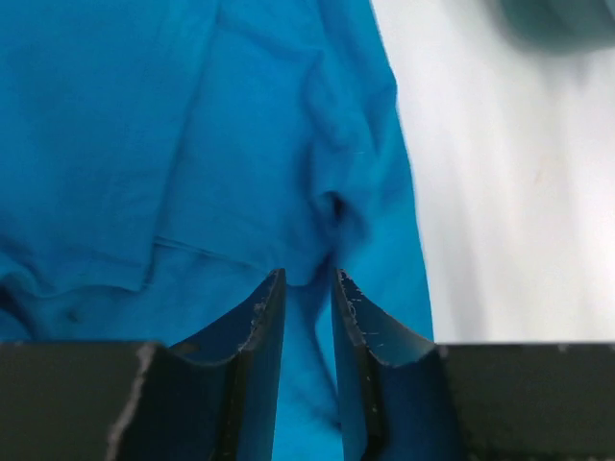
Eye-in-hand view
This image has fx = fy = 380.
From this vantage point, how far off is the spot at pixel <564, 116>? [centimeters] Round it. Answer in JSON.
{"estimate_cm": 29}
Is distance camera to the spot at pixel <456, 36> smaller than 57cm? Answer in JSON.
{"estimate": true}
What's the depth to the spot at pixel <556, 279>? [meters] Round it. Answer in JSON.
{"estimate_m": 0.29}
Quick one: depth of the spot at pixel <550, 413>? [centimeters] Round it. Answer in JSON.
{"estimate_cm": 3}
